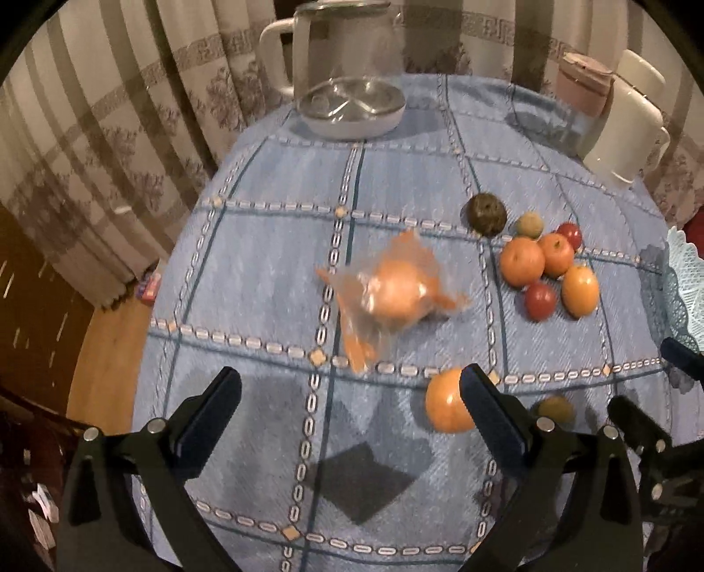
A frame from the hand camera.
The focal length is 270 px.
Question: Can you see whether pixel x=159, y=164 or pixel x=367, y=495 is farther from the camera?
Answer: pixel x=159, y=164

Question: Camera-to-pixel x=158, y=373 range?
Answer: 0.174 m

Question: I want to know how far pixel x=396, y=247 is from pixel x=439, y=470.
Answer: 0.151 m

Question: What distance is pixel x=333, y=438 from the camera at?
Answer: 0.158 m

